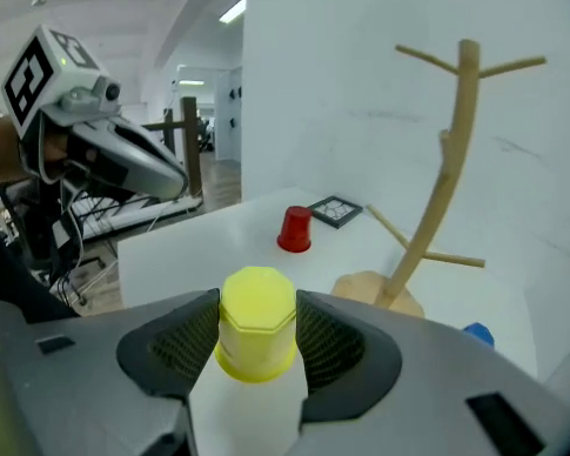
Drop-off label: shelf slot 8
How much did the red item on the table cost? The photo can't show its price, so I can't tell.
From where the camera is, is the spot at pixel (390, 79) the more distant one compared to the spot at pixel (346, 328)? Yes.
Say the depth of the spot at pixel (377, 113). The distance between the lens and the spot at pixel (377, 113) is 39.7 cm.
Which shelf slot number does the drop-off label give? The label gives shelf slot 8.
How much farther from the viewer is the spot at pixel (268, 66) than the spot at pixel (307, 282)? The depth gap between the spot at pixel (307, 282) and the farther spot at pixel (268, 66) is 24.9 cm.
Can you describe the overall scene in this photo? A gripper with dark, ridged pads is holding a yellow item above a white table. On the table are a red cup, a dark square-framed item, a wooden stand with peg-like branches and a small blue object. Another handheld device with a black-and-white marker is at the left, with a white wall and an indoor room behind.
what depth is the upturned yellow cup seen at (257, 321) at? From the viewpoint of this photo, the upturned yellow cup seen at (257, 321) is 10.5 cm away.
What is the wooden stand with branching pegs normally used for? A stand like that is normally used for hanging things such as mugs or jewellery.
